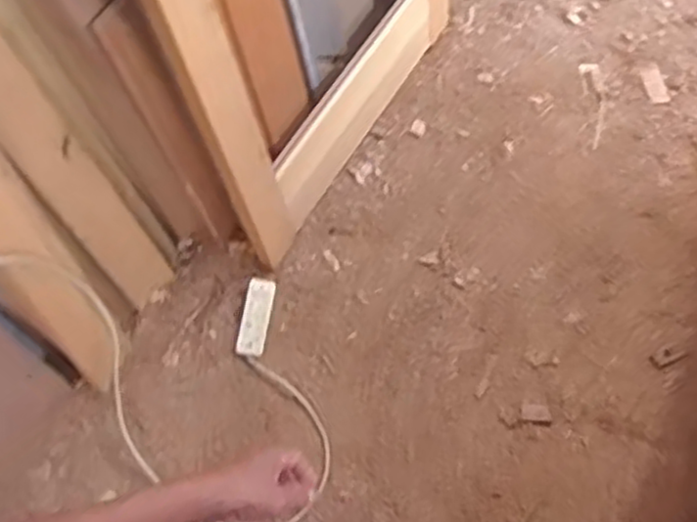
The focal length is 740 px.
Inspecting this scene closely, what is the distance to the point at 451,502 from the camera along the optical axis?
1.412 metres

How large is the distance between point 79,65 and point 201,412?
2.269ft

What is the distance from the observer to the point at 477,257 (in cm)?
166.2

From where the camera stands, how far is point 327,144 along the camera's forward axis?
1.602 metres

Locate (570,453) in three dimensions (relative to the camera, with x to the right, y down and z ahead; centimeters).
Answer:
(43.9, 38.1, 148.6)

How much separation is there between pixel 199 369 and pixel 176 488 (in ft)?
2.852

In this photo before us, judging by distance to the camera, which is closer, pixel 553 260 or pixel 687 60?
pixel 553 260

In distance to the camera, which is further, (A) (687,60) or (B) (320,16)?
(A) (687,60)

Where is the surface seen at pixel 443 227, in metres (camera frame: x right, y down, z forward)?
(0.214, -0.076, 1.679)

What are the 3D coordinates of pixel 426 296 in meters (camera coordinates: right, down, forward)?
(0.168, 0.077, 1.614)

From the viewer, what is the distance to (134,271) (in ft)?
4.939

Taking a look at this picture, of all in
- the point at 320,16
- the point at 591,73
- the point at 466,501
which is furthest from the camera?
the point at 591,73

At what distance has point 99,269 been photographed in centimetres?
144.3

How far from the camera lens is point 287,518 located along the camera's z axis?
139.4 centimetres

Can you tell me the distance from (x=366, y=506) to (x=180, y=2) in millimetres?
950

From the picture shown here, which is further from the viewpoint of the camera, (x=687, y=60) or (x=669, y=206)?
(x=687, y=60)

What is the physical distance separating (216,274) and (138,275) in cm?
16.6

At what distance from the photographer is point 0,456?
1.365 m

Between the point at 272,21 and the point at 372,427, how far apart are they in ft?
2.629

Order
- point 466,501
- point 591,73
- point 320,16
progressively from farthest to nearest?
point 591,73 → point 320,16 → point 466,501

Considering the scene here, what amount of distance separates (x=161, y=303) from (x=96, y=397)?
0.760 ft

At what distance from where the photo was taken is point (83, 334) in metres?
1.380

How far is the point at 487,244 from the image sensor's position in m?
1.673
